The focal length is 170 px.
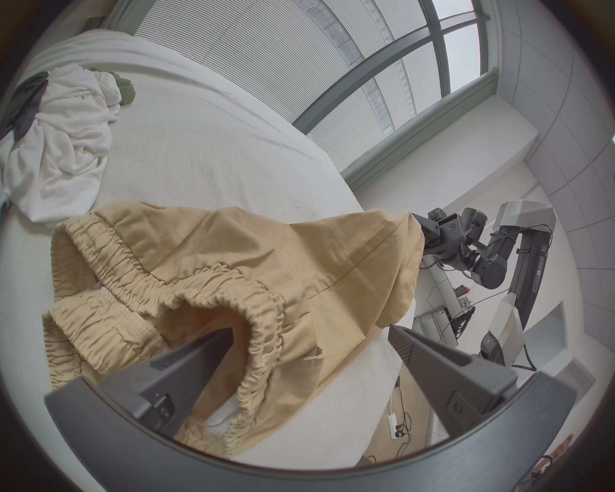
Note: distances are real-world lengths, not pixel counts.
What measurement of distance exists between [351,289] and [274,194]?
0.723 ft

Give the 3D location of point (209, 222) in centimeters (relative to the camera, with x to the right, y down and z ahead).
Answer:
(-7.1, -1.7, 10.8)

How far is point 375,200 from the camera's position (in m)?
1.88

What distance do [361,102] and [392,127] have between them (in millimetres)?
512

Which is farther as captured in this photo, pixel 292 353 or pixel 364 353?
pixel 364 353

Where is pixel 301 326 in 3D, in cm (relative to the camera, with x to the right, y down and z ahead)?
(-0.3, 4.3, 8.4)

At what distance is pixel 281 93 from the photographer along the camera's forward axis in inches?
37.65

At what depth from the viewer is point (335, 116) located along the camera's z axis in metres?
1.18

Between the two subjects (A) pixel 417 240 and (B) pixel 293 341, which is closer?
(B) pixel 293 341

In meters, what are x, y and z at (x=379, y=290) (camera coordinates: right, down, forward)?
(0.085, 0.053, 0.183)

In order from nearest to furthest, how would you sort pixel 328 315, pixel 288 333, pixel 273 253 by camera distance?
pixel 288 333 < pixel 273 253 < pixel 328 315

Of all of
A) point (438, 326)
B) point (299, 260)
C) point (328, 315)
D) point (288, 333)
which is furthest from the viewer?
point (438, 326)

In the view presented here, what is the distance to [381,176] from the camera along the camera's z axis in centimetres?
183.2

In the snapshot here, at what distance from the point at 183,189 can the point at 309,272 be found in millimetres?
191

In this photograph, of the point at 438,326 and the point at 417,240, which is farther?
the point at 438,326

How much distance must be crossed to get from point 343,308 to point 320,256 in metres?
0.07

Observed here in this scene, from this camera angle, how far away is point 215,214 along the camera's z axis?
0.358 ft

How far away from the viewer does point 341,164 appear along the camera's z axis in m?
1.66

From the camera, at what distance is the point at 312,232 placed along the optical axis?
0.24 metres

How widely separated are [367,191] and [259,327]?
84.12 inches

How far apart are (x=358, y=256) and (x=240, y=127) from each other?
0.43 m

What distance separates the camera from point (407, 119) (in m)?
1.31

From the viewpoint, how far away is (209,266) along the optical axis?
0.08 m
